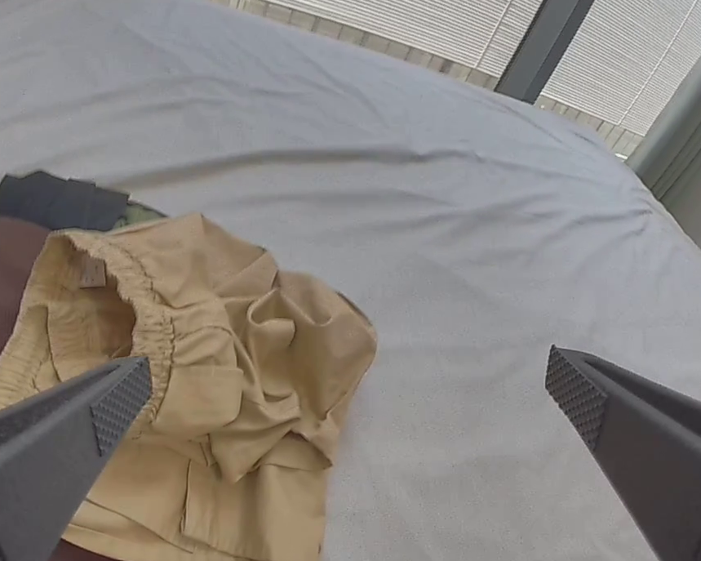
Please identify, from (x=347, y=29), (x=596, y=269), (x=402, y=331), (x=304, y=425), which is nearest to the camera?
(x=304, y=425)

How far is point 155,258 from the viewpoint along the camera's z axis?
0.32m

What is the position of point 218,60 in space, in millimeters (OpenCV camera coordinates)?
(-269, -426, 740)

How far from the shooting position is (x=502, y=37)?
1.31m

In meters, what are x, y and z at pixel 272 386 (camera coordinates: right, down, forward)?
(-0.064, 0.091, 0.366)

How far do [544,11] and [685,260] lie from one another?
3.164ft

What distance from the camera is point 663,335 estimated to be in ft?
2.32

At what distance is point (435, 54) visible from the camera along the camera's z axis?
1.32 metres

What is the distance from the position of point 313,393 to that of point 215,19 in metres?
0.93

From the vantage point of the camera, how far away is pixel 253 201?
543 mm

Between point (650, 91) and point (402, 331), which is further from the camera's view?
point (650, 91)

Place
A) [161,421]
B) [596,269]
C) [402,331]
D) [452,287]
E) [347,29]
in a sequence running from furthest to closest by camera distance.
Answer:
1. [347,29]
2. [596,269]
3. [452,287]
4. [402,331]
5. [161,421]

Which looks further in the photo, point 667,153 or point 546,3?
point 667,153

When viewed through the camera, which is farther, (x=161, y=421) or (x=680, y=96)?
(x=680, y=96)

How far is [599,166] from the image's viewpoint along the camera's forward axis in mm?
1193

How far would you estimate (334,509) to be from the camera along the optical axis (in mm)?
365

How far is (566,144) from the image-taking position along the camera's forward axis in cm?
121.0

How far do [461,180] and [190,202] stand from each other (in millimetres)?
519

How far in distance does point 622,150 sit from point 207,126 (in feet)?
6.03

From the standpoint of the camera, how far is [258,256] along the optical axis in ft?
1.48

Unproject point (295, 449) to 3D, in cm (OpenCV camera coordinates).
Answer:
(-4.4, 14.2, 35.7)

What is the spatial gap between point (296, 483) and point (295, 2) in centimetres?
127.0

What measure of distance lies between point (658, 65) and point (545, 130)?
77.8 centimetres
